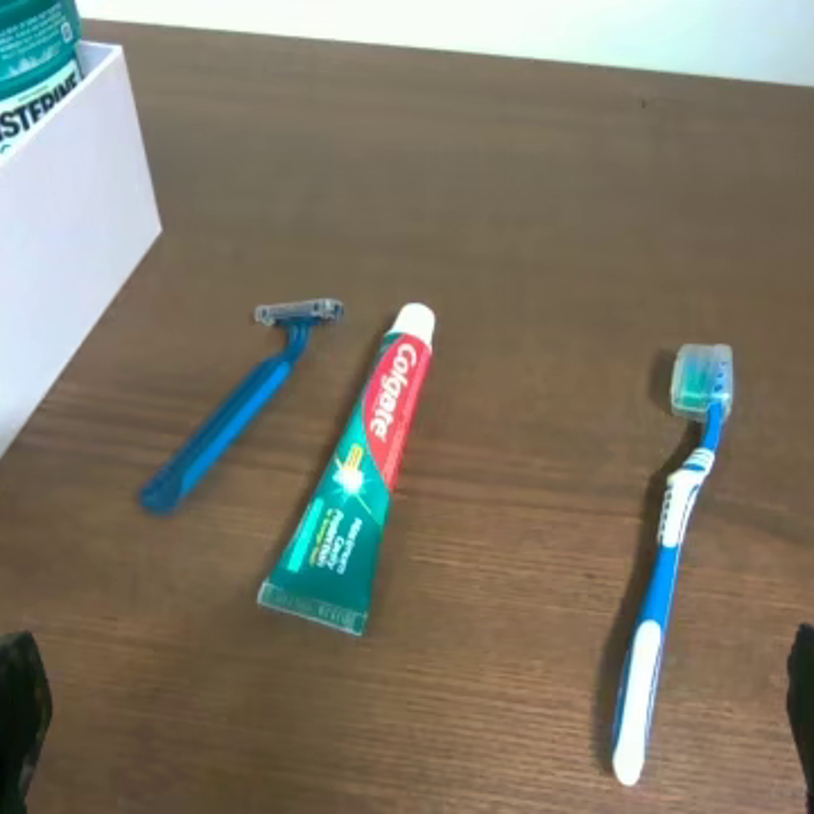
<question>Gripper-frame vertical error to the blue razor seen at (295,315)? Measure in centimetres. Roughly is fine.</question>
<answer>The up/down offset of the blue razor seen at (295,315) from the tool axis, in the gripper frame, is 3 cm down.</answer>
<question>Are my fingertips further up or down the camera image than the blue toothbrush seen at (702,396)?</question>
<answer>In the camera image, the fingertips appear further down.</answer>
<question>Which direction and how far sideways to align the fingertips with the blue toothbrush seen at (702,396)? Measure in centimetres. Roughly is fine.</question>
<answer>12 cm to the right, roughly.</answer>
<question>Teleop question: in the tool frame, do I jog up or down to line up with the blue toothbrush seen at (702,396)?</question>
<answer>In the gripper's own frame, pointing straight at the blue toothbrush seen at (702,396) requires the gripper to move down.</answer>
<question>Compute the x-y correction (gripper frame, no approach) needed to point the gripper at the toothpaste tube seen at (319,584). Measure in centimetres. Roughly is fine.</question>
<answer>Move the gripper 3 cm to the left and 8 cm down.</answer>
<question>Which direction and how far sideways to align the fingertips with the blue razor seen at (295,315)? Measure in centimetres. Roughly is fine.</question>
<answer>5 cm to the left, roughly.</answer>
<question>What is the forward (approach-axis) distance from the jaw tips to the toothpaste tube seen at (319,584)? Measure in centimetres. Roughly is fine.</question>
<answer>Around 12 cm to go.</answer>
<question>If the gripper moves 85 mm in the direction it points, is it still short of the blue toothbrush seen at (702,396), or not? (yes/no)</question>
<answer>yes</answer>
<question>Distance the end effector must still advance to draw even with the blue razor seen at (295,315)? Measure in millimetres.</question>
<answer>About 249 mm along the axis.</answer>
